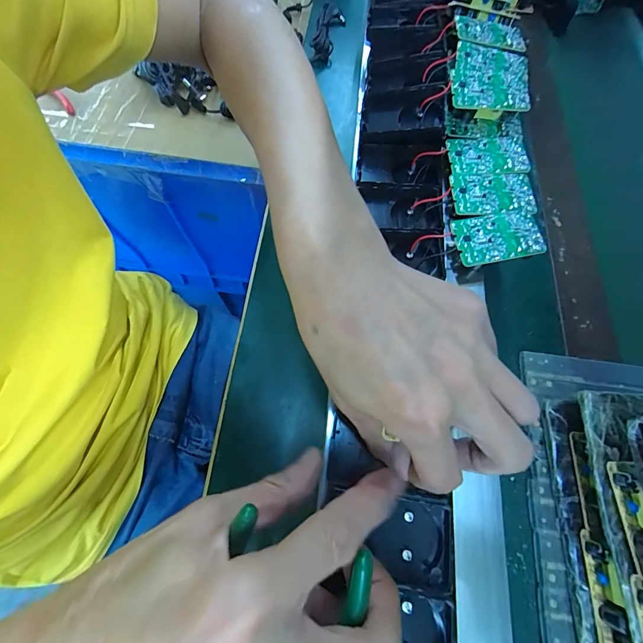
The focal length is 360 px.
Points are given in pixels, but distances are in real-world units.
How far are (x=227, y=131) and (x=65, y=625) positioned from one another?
0.44 metres

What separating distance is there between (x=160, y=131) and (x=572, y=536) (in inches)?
21.89

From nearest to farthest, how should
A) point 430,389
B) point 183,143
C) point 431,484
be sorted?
1. point 430,389
2. point 431,484
3. point 183,143

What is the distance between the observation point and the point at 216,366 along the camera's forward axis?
1.365 feet

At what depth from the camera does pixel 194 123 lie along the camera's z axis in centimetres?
42.7

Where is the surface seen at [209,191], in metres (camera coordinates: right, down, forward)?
(-0.141, -0.167, 0.443)

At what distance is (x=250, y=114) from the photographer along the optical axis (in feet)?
0.72

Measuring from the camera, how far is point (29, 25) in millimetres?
183

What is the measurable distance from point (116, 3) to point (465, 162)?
0.837 feet

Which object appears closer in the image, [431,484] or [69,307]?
[431,484]

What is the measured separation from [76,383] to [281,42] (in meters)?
0.32

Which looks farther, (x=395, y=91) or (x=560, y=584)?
(x=395, y=91)

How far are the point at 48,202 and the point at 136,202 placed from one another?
242 millimetres

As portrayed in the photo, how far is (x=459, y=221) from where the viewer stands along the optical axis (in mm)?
257

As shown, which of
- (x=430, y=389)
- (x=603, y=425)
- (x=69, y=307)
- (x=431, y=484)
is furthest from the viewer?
(x=69, y=307)

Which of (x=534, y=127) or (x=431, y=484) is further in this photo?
(x=534, y=127)

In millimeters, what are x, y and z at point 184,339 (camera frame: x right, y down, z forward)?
(-157, 18, 423)

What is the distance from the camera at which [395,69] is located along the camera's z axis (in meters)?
0.31

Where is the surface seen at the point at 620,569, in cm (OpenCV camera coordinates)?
(18.2, 14.8, 22.7)

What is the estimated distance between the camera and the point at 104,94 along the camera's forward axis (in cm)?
43.7

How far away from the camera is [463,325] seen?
0.549 feet

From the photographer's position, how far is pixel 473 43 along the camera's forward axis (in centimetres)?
28.4

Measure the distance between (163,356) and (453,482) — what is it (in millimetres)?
330
